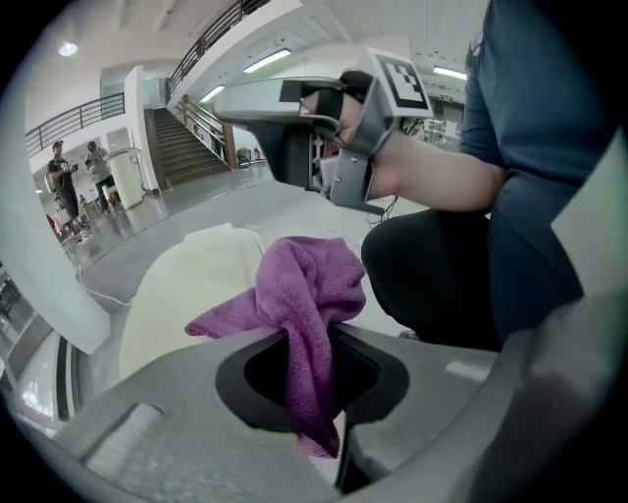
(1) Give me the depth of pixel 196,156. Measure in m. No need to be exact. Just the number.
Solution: 2.24
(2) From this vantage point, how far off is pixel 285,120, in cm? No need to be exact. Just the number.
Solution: 10
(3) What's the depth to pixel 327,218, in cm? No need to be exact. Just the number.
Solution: 121
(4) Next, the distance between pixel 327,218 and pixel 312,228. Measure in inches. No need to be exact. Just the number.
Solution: 8
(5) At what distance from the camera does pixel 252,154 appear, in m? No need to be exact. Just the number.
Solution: 3.51
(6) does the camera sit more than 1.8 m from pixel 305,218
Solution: no
